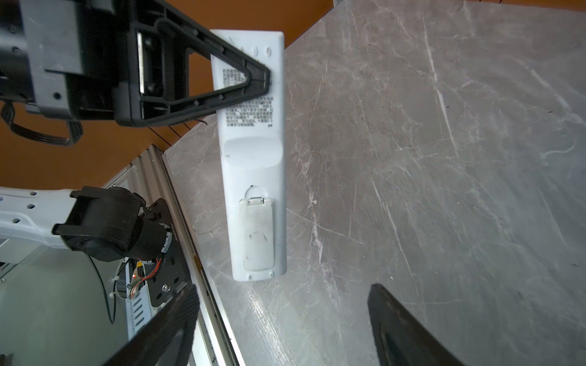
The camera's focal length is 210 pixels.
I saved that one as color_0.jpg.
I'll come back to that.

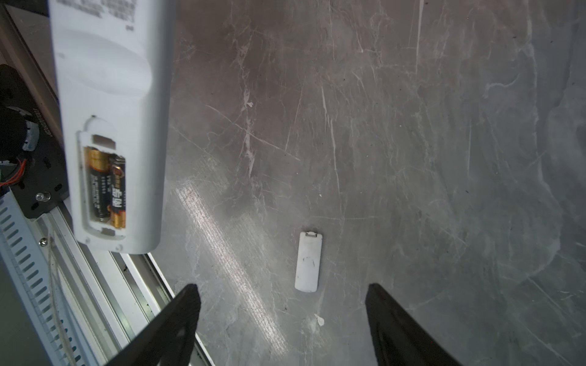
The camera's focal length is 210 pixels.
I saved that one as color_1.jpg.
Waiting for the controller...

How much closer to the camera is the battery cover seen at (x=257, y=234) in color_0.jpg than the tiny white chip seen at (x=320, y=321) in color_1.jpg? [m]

0.06 m

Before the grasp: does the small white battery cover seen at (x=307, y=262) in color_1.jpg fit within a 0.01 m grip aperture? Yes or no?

no

